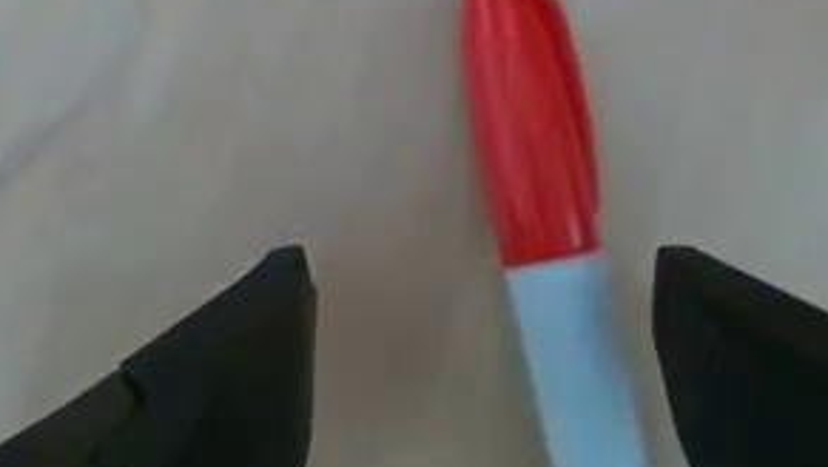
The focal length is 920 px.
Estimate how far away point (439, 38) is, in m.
0.121
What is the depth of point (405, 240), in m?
0.117
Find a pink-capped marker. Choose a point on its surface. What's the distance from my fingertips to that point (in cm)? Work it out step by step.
Where the fingertips would meet: pixel (477, 282), depth: about 11.0 cm
Pink-capped marker: pixel (527, 95), depth: about 11.2 cm
Forward = object depth - fingertip depth = 11.2 - 11.0 = 0.2 cm
Right of the fingertips: about 0.6 cm
Down from the fingertips: about -2.2 cm
Straight-line distance = sqrt(forward^2 + right^2 + down^2) = sqrt(0.2^2 + 0.6^2 + (-2.2)^2) = 2.3 cm
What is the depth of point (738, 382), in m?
0.085
